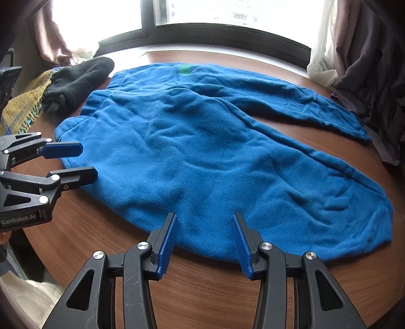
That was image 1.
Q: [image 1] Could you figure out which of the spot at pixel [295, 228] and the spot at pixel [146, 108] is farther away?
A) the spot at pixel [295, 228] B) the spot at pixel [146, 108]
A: B
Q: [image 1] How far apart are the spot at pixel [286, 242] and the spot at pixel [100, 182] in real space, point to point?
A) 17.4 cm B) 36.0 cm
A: A
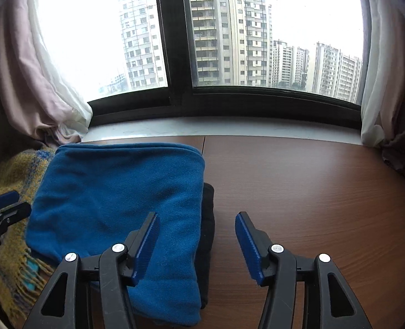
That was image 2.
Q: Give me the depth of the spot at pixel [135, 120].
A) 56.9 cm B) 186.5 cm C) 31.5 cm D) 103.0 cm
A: A
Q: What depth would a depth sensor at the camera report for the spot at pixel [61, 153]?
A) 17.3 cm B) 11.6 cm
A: A
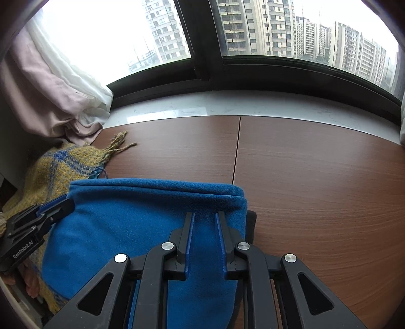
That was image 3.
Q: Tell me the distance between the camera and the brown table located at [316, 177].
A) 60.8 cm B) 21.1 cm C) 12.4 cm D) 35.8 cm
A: B
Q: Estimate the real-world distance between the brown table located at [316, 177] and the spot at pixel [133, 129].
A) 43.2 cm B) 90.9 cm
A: A
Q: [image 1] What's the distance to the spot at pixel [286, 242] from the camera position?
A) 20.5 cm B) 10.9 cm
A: B
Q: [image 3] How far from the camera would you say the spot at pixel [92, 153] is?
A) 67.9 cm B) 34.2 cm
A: B
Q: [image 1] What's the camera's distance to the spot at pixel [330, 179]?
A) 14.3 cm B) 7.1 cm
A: A
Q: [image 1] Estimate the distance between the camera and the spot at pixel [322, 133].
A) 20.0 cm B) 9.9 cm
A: A
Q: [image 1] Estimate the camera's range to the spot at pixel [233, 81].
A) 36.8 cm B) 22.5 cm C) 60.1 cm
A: B
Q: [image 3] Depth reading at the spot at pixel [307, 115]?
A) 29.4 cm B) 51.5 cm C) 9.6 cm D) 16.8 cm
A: A
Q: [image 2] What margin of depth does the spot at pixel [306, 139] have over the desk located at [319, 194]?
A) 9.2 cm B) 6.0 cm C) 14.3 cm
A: C
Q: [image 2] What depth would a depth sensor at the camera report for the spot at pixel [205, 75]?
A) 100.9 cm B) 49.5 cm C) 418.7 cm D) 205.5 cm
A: B
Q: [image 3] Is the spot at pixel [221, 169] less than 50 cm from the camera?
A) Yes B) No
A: A
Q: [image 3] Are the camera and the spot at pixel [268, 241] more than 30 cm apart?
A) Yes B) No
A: B
